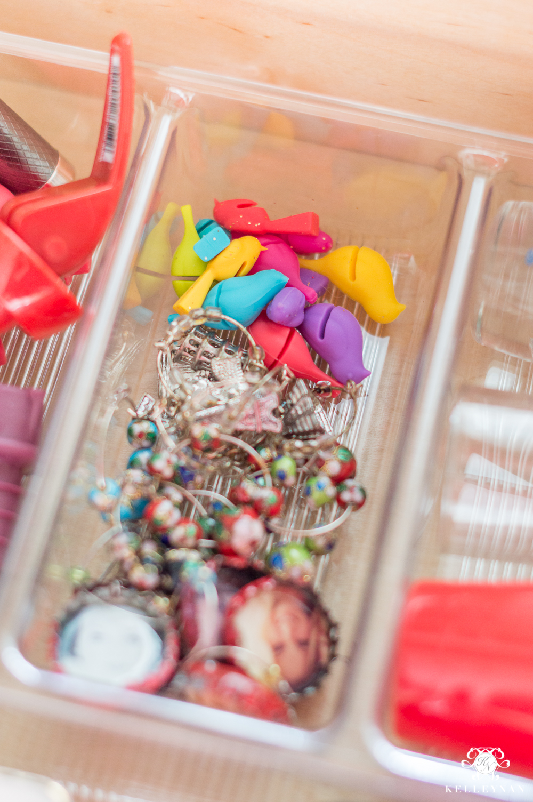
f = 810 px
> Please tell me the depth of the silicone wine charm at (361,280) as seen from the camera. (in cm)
About 20.5cm from the camera.
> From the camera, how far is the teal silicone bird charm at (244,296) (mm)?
I'd say 198mm.
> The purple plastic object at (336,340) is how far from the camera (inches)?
7.9in from the camera.
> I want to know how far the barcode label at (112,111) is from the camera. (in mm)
Depth: 182mm.
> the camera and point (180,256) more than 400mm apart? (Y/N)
N
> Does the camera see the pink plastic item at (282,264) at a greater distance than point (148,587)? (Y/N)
Y
